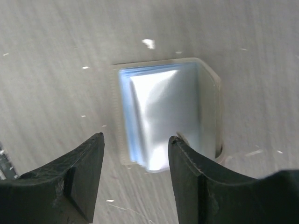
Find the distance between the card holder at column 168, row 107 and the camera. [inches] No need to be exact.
7in

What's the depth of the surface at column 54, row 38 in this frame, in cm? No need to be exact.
18cm

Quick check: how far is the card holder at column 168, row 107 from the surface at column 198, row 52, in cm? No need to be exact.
6cm

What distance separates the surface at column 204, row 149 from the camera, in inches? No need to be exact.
8in

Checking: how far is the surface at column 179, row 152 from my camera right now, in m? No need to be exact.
0.11m

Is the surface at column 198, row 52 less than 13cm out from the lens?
Nope

